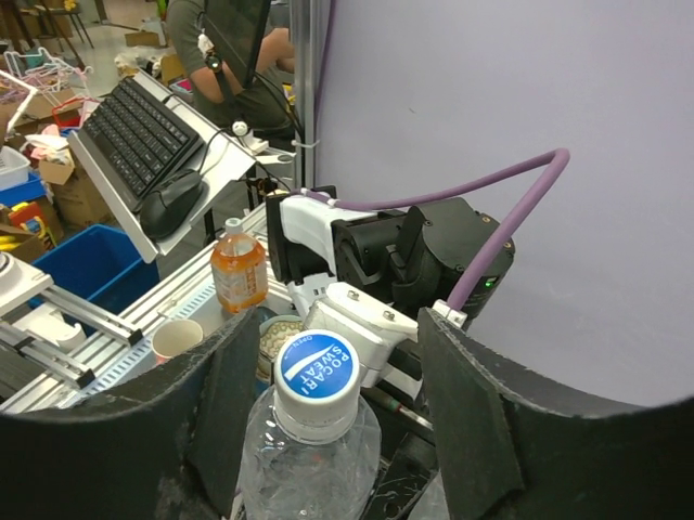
Toward the bottle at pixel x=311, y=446, the white ribbed cap at pixel x=317, y=365 must move in the image in this vertical direction: down.
The gripper lines up with the bottle by moving to the left.
